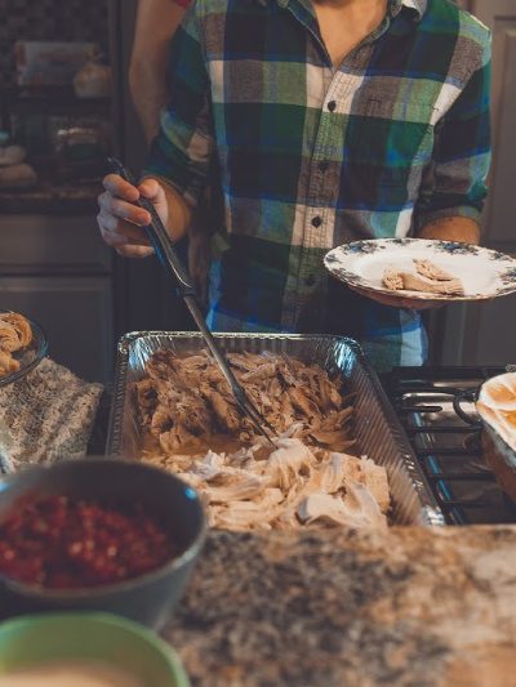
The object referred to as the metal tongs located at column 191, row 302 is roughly 0.4 meters long.
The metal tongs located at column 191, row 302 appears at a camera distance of 1.6 meters.
